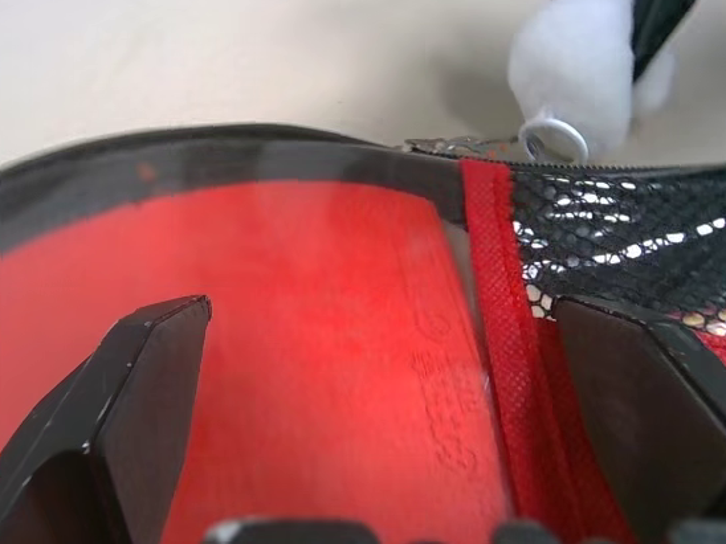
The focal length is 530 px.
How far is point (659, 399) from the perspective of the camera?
0.239ft

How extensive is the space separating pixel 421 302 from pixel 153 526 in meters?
0.07

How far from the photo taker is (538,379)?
101 millimetres

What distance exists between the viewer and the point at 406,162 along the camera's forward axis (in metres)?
0.14

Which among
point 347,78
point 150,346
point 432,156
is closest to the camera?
point 150,346

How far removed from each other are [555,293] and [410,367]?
0.03 meters

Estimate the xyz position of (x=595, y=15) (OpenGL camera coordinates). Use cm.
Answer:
(6.3, 7.0, -14.3)

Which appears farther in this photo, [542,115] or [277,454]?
[542,115]

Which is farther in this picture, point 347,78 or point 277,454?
point 347,78

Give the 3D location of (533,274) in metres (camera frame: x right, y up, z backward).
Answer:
(0.036, -0.001, -0.114)

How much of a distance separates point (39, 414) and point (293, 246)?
81mm

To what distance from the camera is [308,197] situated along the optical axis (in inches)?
5.66

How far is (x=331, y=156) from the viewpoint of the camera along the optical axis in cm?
14.8

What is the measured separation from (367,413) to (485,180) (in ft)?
0.20

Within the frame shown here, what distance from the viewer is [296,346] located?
0.12m

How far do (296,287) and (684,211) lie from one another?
9.0 centimetres

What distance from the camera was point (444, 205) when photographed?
0.430 ft

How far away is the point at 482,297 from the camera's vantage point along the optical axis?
0.11 meters

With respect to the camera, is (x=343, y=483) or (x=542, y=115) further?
(x=542, y=115)

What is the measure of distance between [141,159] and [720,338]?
15.3cm

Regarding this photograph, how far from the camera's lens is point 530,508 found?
8.9 centimetres

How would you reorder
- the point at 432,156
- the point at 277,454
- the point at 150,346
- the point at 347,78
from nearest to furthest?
the point at 150,346 < the point at 277,454 < the point at 432,156 < the point at 347,78

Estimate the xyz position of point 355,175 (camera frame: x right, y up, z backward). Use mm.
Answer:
(-2, 26, -143)
